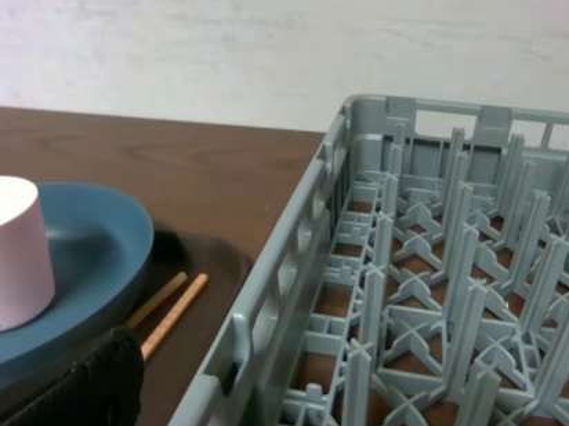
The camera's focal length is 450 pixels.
Would 0.11 metres of travel straight ahead put the fingertips further forward than the plate at pixel (100,248)?
=> No.
Looking at the picture, is the plate at pixel (100,248) to the right or to the left of the fingertips?
=> Left.
